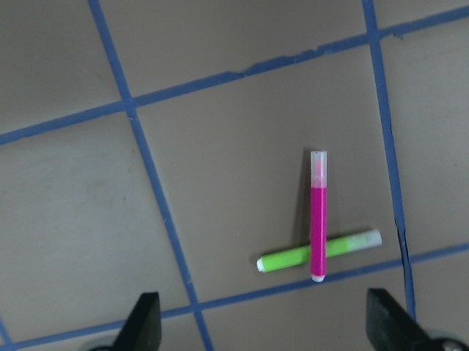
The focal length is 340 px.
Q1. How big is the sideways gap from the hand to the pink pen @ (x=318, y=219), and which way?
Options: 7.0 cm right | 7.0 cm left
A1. 7.0 cm right

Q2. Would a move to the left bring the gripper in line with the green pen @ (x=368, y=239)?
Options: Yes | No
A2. No

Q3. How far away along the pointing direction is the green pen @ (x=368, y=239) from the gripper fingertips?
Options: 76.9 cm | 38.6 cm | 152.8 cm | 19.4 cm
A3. 19.4 cm

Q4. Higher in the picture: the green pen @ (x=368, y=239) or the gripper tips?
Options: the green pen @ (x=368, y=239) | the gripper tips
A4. the green pen @ (x=368, y=239)

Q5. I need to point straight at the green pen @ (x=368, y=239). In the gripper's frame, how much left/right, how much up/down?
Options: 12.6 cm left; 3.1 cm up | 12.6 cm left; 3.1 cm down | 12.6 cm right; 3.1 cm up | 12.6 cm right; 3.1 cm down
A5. 12.6 cm right; 3.1 cm down

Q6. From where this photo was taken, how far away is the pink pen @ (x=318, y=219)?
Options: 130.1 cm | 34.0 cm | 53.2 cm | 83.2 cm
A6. 34.0 cm

